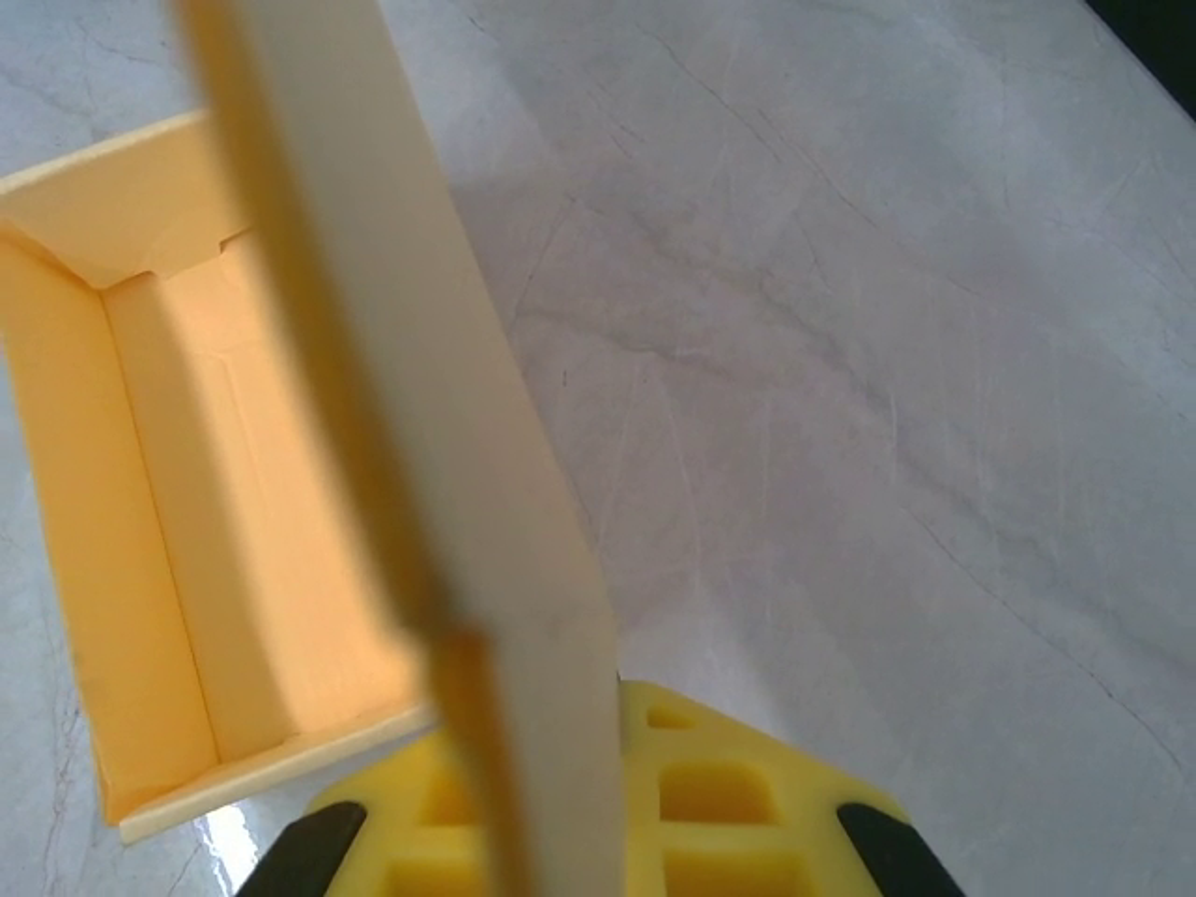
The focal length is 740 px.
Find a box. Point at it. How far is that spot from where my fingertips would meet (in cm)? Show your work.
Where the fingertips would meet: pixel (601, 727), depth ~ 9.3 cm
Box: pixel (238, 654), depth ~ 18.7 cm
Forward = object depth - fingertip depth = 18.7 - 9.3 = 9.4 cm
Right of the fingertips ~ -9.1 cm
Down from the fingertips ~ 1.7 cm
Distance = sqrt(forward**2 + right**2 + down**2) = sqrt(9.4**2 + (-9.1)**2 + 1.7**2) = 13.2 cm
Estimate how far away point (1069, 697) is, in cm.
17.7
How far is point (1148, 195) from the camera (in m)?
0.218
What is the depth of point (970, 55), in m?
0.237
